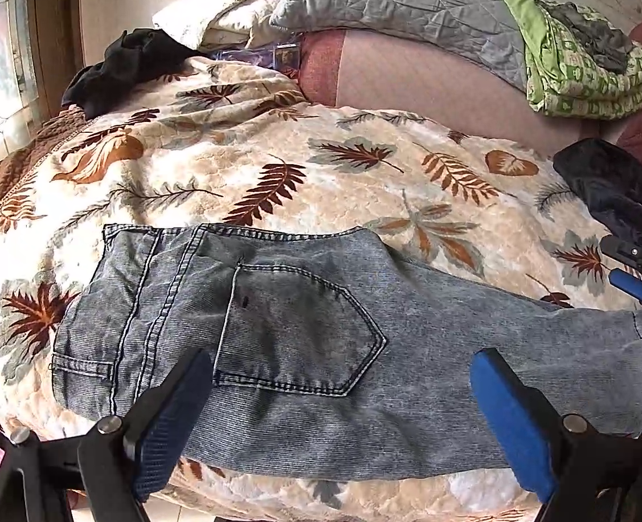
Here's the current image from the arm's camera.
**How far is the spot at column 526, row 314 from where the picture was taken? (in cm) Round it. Leave out the unit.**
30

**Depth reading at the green blanket near column 587, row 58? (in cm) Round it. Leave out the unit.**
50

**How far is the leaf-patterned bedspread near column 237, row 161 from me, looking through this camera? (in cm) Round it. Leave out the unit.**
48

**The spot at column 437, row 174 closer than 68 centimetres to the lens?**
Yes

**Is the spot at column 428, row 263 in front of the dark garment near column 620, row 199, as seen from the camera?**
Yes

